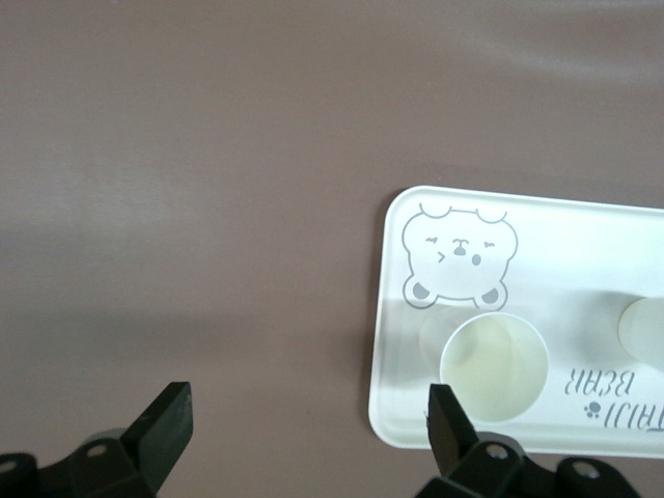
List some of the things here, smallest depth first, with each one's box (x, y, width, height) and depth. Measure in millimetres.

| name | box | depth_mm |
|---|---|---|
| white plastic cup | [419, 306, 130, 116] | 338 |
| white plastic cup | [618, 298, 46, 72] | 348 |
| white tray | [369, 187, 295, 271] | 355 |

